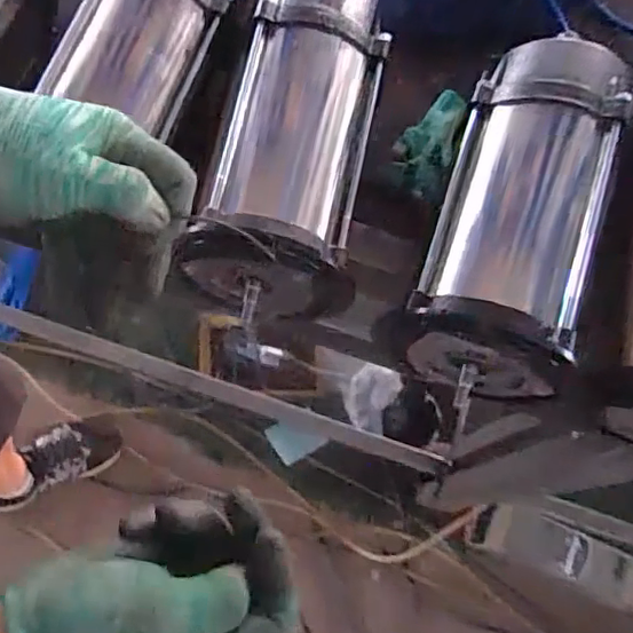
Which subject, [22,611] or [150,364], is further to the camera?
[150,364]

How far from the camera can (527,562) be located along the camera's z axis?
1.20 metres

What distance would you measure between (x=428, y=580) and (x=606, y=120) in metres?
1.00

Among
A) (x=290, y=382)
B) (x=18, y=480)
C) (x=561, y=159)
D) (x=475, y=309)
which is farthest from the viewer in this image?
(x=290, y=382)

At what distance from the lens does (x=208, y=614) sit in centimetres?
28.1

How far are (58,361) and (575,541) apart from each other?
103.5 centimetres

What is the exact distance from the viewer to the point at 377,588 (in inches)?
49.88

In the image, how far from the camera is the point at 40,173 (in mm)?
306

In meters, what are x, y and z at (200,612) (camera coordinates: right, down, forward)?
(-0.053, 0.135, 0.280)

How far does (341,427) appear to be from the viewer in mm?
1135

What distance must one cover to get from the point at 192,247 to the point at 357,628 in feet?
3.48

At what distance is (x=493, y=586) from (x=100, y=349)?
0.85 m

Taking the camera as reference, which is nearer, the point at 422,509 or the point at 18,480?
the point at 18,480

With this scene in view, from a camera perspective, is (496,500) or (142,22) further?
(496,500)

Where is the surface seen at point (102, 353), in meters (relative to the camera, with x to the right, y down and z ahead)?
(-0.401, 0.071, 1.156)

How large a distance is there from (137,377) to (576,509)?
863 millimetres

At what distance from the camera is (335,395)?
4.512ft

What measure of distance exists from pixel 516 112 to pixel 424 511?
927 mm

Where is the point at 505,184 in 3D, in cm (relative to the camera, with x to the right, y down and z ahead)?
(14.1, -9.9, 52.8)

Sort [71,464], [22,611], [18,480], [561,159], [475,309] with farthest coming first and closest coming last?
[71,464] → [18,480] → [561,159] → [475,309] → [22,611]

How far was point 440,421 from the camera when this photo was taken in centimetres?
129.5

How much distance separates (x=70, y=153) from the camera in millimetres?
309

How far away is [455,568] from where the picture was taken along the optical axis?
1225mm
